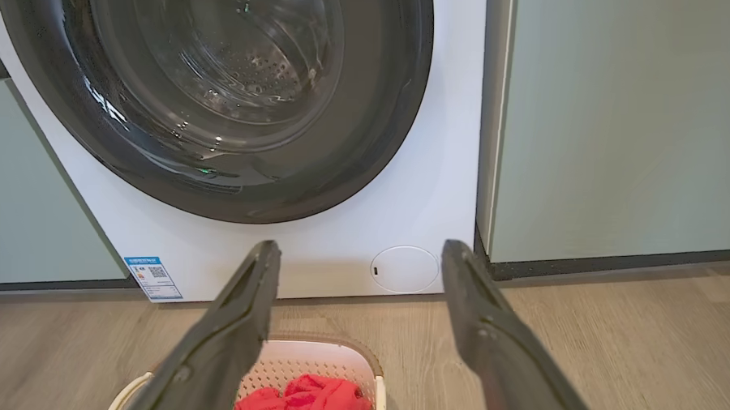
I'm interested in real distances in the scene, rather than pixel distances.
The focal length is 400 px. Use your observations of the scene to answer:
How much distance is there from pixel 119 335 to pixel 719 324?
1017 millimetres

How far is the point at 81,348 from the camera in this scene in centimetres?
72.2

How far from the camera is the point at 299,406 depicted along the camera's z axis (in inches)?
20.26

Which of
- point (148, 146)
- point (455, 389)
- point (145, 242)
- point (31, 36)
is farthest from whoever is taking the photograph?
point (145, 242)

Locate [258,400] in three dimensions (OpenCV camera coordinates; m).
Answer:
(-0.142, 0.258, 0.532)

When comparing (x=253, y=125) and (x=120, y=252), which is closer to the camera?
(x=253, y=125)

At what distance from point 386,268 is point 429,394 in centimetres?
19.3

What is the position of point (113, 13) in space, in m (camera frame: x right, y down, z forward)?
(-0.297, -0.225, 0.444)

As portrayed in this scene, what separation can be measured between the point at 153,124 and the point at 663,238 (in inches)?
30.73

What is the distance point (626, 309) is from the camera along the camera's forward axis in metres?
0.668

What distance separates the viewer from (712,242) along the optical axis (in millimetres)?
638

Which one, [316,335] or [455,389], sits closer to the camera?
[316,335]

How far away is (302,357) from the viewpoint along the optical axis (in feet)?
1.711

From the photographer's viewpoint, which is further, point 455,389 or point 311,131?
point 455,389

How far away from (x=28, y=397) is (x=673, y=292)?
43.39 inches

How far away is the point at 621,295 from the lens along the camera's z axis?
69.3 centimetres

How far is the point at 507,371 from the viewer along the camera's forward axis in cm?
7.5

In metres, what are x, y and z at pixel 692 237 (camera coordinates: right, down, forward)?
(0.517, 0.052, 0.633)

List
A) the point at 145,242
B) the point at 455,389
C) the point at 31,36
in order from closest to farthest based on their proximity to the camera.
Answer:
the point at 31,36
the point at 455,389
the point at 145,242

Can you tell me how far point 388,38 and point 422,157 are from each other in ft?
0.567

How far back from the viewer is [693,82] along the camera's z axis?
0.487 m

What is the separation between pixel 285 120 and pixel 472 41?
0.251 m

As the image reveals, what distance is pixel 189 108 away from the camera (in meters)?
0.523
